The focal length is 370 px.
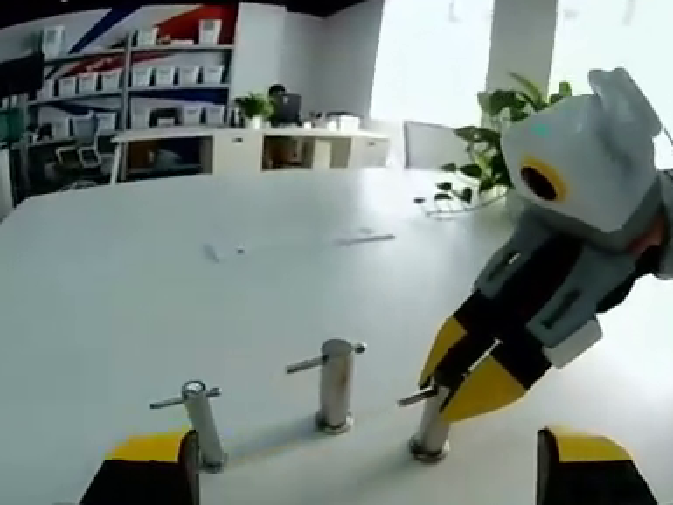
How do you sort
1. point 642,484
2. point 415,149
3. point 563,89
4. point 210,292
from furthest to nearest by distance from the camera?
1. point 415,149
2. point 563,89
3. point 210,292
4. point 642,484

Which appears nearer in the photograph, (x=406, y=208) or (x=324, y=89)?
(x=406, y=208)

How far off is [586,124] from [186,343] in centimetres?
32.5

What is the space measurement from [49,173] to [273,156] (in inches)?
119.59

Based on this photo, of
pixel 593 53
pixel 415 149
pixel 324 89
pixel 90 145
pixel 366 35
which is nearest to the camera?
pixel 415 149

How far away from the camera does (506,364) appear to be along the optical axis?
0.167 meters

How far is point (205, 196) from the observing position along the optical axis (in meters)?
0.769

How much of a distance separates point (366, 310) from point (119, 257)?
0.342 m

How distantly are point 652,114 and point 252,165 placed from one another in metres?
2.896

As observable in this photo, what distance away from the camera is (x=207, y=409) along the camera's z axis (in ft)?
0.562

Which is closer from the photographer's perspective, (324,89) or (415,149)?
(415,149)

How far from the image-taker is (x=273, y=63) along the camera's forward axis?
4.901 metres

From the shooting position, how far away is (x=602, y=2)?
1707 millimetres

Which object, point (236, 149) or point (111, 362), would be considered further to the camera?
point (236, 149)

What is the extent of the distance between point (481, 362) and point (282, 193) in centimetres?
71.5

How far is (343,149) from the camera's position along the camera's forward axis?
3.389 m

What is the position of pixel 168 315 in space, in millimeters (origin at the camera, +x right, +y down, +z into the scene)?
(-167, 60, 337)

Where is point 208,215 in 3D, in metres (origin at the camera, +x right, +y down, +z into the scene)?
(-0.229, -0.067, 0.637)

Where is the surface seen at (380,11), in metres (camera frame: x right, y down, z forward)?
(0.502, -3.082, 3.980)

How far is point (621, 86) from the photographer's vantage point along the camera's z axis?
0.368 ft

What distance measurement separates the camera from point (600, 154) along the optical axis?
0.409ft

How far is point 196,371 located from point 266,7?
5801mm

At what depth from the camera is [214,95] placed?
4589mm
